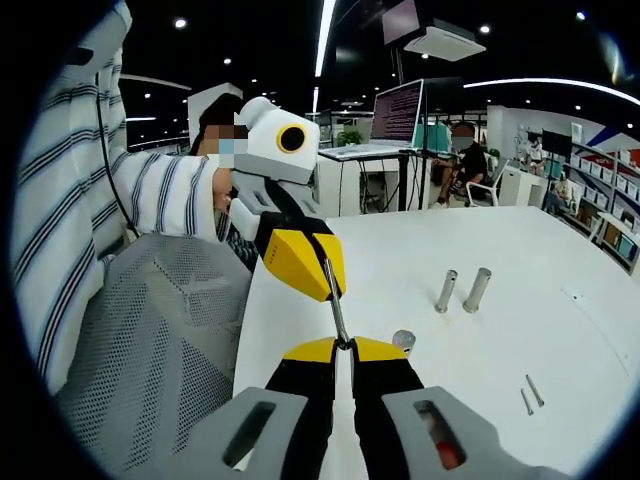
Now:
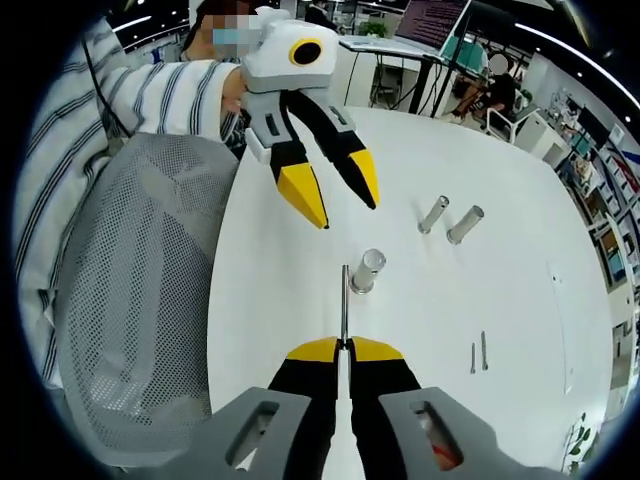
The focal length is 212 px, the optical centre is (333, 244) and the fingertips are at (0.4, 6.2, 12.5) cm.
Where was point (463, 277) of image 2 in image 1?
[490, 336]
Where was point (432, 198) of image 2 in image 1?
[440, 279]
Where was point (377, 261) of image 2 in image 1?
[407, 339]
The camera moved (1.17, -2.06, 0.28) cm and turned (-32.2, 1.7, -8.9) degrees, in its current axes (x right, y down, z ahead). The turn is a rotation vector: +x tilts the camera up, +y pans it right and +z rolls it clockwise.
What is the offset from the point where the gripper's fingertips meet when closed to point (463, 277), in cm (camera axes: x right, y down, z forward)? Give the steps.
Same point in image 1: (490, 336)
Lens distortion: too large to triangulate
Depth ≈ 23.4 cm
Right of the camera ≈ 16.7 cm
Down from the camera ≈ 4.3 cm
From the fingertips = (right, down, depth) - fingertips = (16.7, 4.3, 23.4) - (0.4, 6.2, 12.5) = (16.3, -1.9, 10.9) cm
Between the fingers? no
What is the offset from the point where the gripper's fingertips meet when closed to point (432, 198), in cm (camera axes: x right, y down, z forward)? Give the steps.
Same point in image 1: (440, 279)
Lens distortion: too large to triangulate
Depth ≈ 29.6 cm
Right of the camera ≈ 15.2 cm
Down from the camera ≈ -7.0 cm
From the fingertips = (right, down, depth) - fingertips = (15.2, -7.0, 29.6) - (0.4, 6.2, 12.5) = (14.8, -13.2, 17.1) cm
Between the fingers? no
